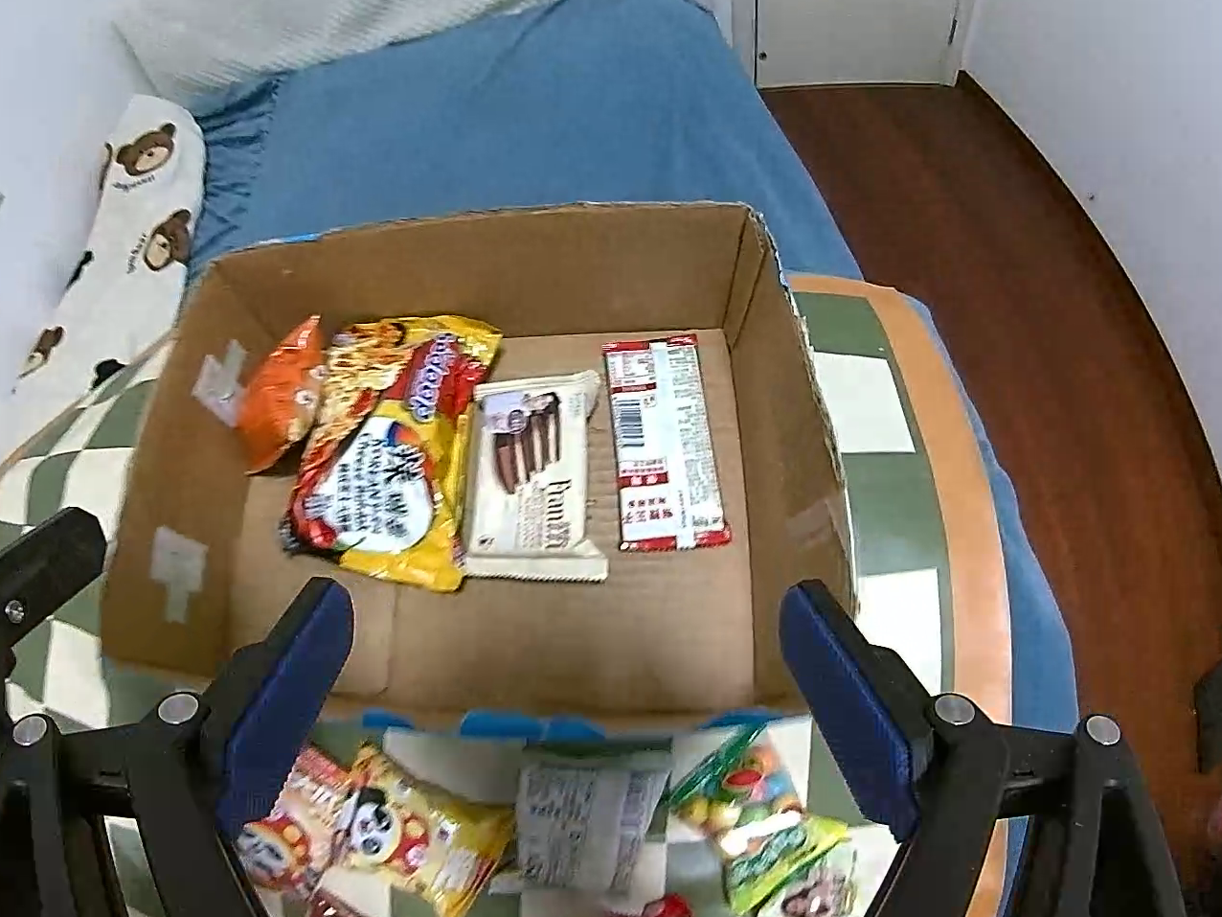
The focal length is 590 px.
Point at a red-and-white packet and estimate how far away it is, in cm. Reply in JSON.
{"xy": [666, 443], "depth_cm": 32.4}
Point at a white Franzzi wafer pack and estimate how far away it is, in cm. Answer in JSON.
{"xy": [536, 477], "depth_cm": 30.4}
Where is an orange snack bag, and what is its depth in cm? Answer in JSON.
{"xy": [282, 401], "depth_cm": 30.9}
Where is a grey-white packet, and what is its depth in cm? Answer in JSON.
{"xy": [581, 819], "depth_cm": 25.1}
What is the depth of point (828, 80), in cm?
155.5
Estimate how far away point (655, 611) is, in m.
0.289
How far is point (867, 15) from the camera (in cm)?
132.3
